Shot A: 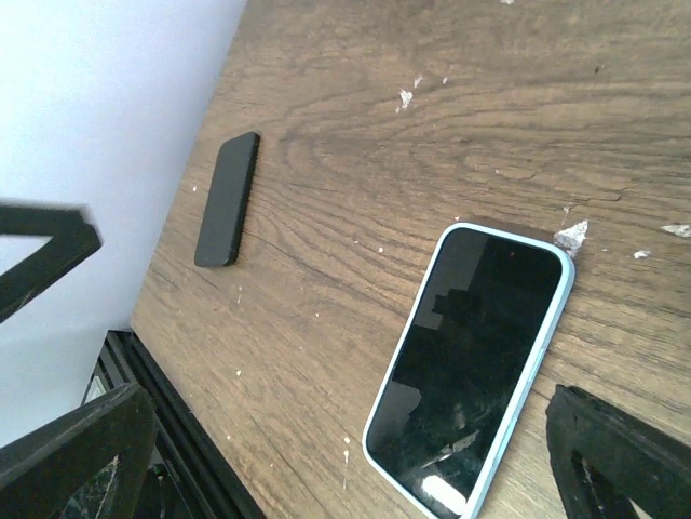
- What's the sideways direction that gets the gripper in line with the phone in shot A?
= right
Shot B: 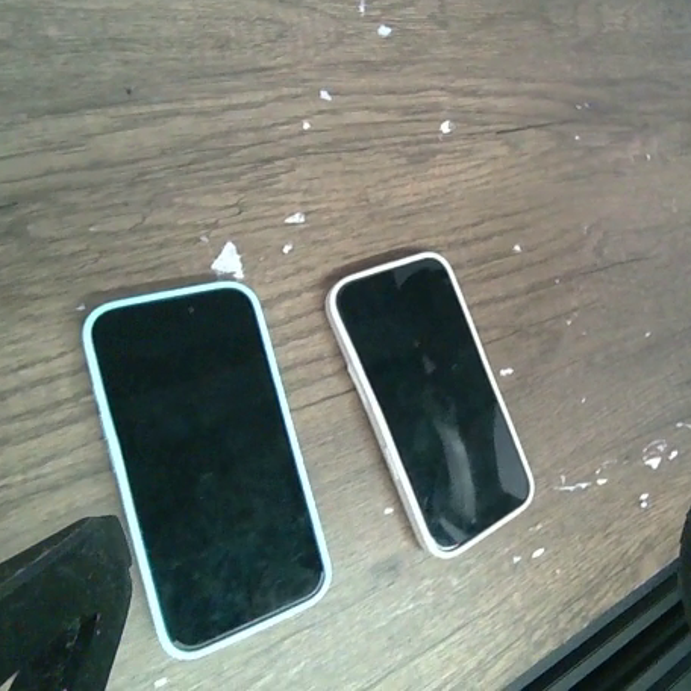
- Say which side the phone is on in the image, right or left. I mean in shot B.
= left
